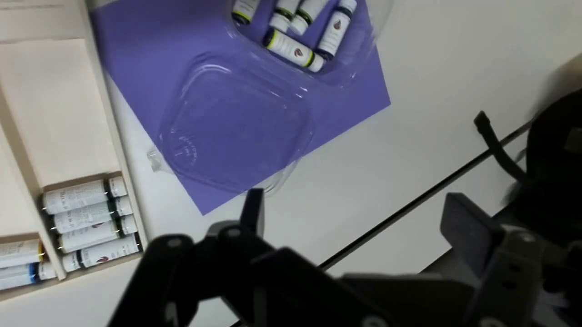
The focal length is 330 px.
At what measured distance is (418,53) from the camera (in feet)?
1.691

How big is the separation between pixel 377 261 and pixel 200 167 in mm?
372

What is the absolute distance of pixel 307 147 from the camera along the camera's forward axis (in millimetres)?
477

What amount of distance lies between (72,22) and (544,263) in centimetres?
37.9

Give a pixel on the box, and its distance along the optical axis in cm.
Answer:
[54, 109], 33.8 cm

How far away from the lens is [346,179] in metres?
0.525

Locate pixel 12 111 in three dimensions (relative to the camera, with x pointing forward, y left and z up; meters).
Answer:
(0.323, 0.271, 0.053)

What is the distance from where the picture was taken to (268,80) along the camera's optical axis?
0.426 metres

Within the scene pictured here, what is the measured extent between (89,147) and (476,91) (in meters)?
0.604

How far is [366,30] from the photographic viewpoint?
464mm

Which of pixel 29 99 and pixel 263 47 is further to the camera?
pixel 263 47

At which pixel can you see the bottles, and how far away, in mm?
(291,49), 396 mm

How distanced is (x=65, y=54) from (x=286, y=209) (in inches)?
12.63

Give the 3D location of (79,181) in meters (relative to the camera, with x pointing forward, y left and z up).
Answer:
(0.364, 0.233, -0.018)

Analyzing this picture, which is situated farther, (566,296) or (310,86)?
(310,86)

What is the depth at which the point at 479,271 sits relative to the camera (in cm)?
13.3

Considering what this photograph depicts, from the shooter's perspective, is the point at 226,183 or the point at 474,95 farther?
the point at 474,95

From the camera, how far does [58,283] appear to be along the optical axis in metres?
0.361

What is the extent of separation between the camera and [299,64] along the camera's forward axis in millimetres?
416
